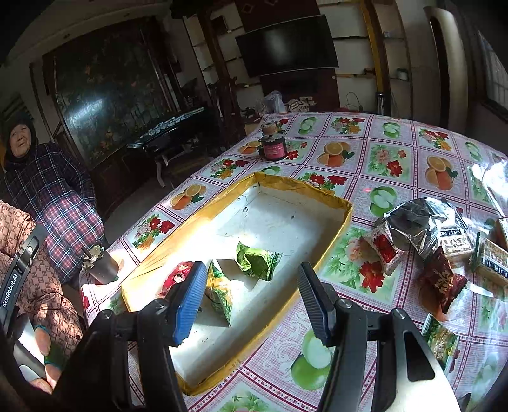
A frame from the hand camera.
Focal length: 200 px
Estimate how far from the lens the green pea packet at x=256, y=262 is. I need it in inches.
Approximately 8.9 inches.
Exceeds 1 inch in width: the green pea packet at x=256, y=262?
Yes.
